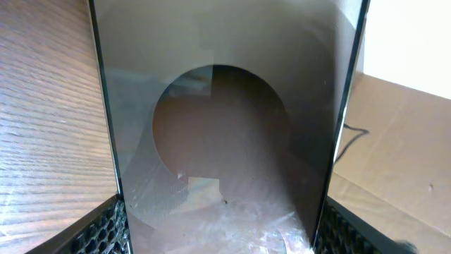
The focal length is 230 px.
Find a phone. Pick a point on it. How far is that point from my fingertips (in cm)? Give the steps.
Where the fingertips would meet: at (225, 208), depth ≈ 9.5 cm
Phone: at (227, 70), depth ≈ 7.6 cm
Forward = object depth − fingertip depth = 7.6 − 9.5 = -1.9 cm
Right of the fingertips ≈ 0.1 cm
Down from the fingertips ≈ -5.2 cm
Distance = √(forward² + right² + down²) = √((-1.9)² + 0.1² + (-5.2)²) = 5.5 cm
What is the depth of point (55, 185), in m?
0.17
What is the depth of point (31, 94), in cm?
13.5
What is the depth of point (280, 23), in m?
0.07
